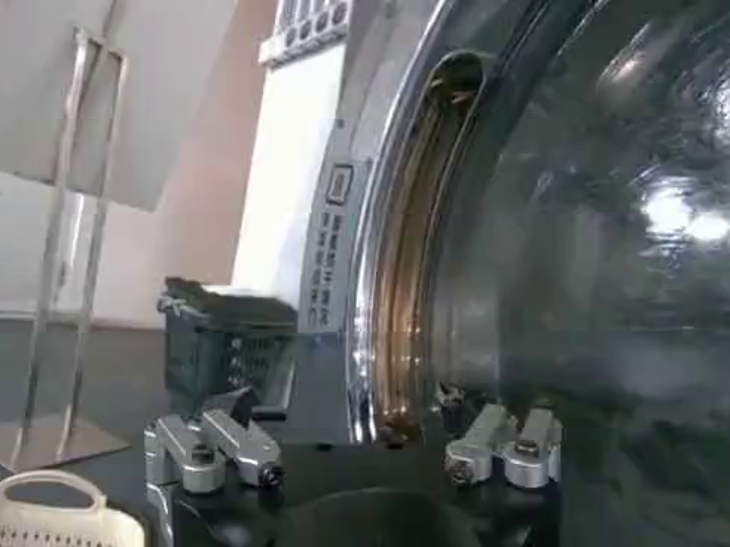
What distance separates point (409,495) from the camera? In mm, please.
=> The camera is 135mm from point (409,495).
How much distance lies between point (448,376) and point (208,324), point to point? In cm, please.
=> About 129.9cm, straight-line.
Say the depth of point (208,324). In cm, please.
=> It's roughly 143.4cm from the lens.
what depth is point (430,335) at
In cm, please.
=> 24.9cm, roughly.
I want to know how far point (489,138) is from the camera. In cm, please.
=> Somewhere near 24.1cm.
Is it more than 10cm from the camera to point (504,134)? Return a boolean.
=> True
